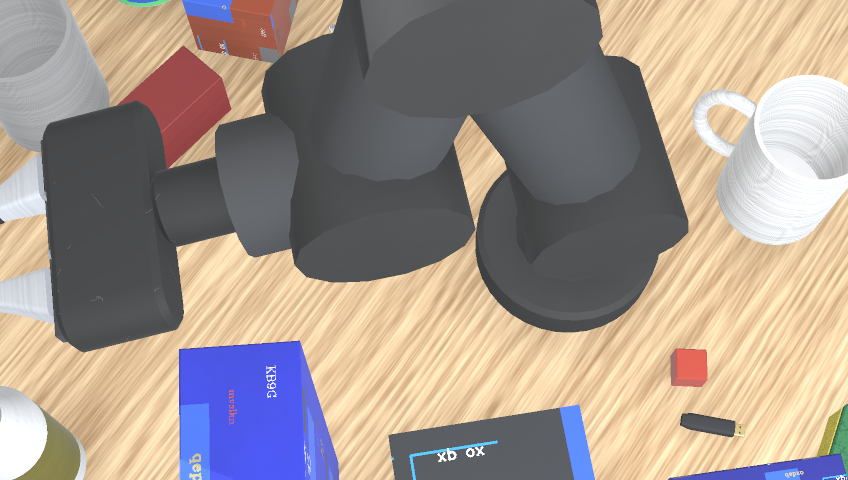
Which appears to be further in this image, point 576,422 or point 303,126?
point 576,422

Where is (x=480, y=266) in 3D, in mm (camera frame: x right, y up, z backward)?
(38, -18, -832)

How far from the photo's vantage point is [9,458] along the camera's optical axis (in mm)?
685

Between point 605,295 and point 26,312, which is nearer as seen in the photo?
point 26,312

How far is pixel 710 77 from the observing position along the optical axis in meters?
0.901

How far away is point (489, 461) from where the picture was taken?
0.777 metres

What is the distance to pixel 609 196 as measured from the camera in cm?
67.4

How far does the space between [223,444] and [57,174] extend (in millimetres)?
203

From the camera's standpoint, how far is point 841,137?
81.6 centimetres

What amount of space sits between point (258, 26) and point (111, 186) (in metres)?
0.254

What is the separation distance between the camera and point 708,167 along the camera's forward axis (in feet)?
2.871

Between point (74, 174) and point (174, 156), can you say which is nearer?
point (74, 174)

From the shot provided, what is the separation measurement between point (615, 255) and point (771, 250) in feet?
0.588

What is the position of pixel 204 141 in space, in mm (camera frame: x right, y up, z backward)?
(-157, 70, -881)

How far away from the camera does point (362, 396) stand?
81.4cm

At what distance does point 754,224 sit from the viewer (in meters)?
0.835

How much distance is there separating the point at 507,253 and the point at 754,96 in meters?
0.231

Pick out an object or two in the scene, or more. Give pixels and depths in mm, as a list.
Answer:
- mug (796, 142): 861 mm
- block (688, 367): 801 mm
